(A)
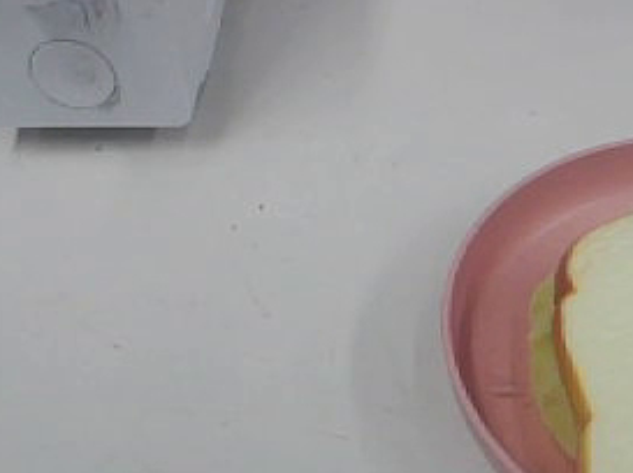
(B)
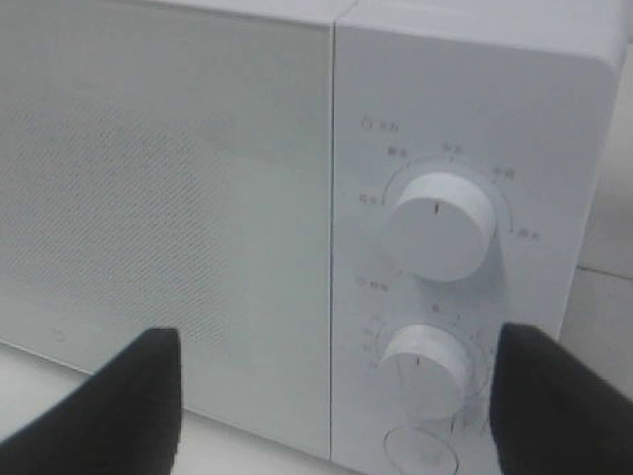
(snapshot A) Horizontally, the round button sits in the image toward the left.
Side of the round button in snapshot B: right.
